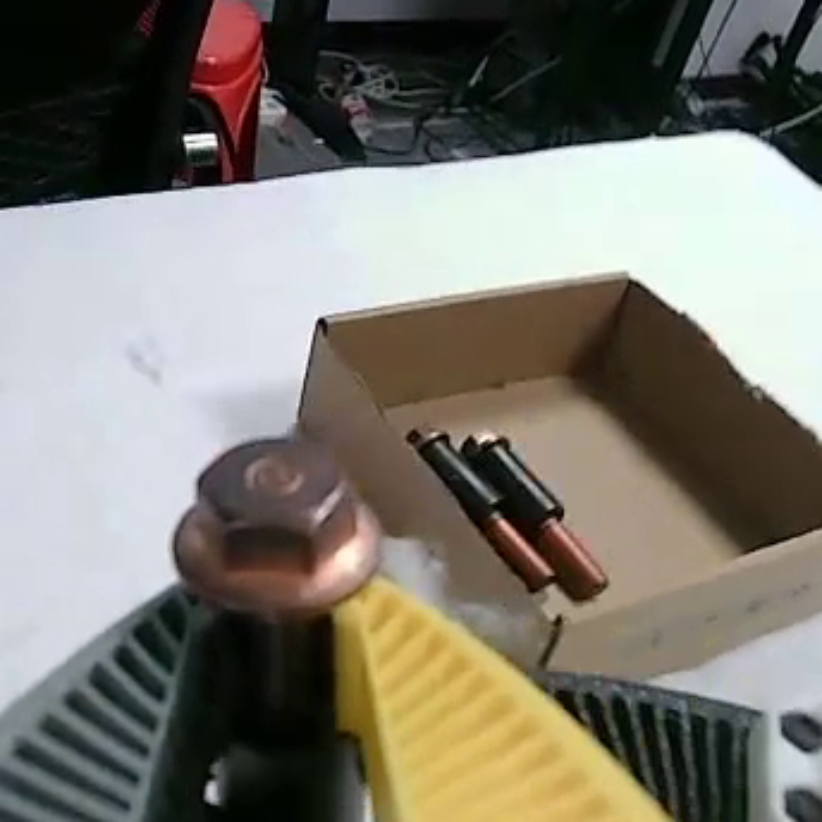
the bolt camera distance = 10.7 cm.
true width of the bolt = 2.0 cm.
